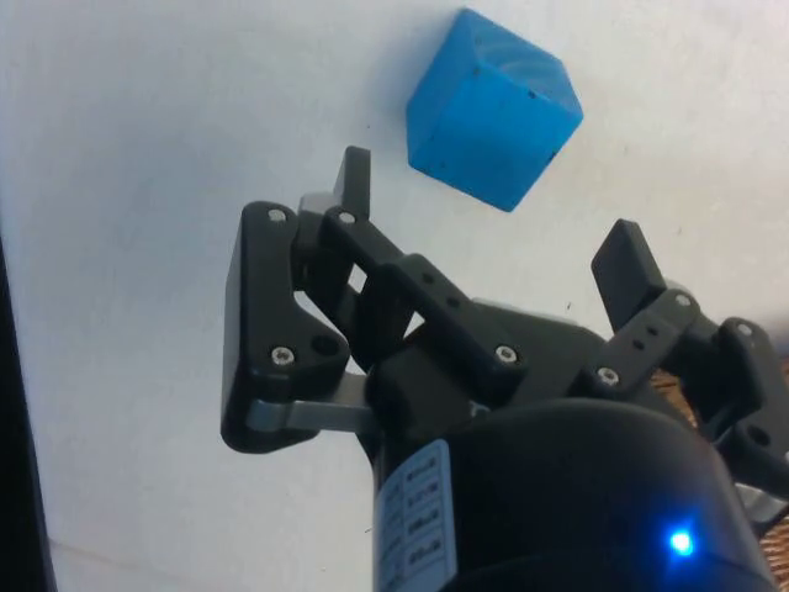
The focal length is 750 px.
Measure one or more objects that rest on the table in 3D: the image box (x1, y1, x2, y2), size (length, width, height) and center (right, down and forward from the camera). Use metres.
1. blue wooden cube: [407, 9, 583, 211]; [0.051, 0.050, 0.051]; [0.037, -0.076, 0.301] m

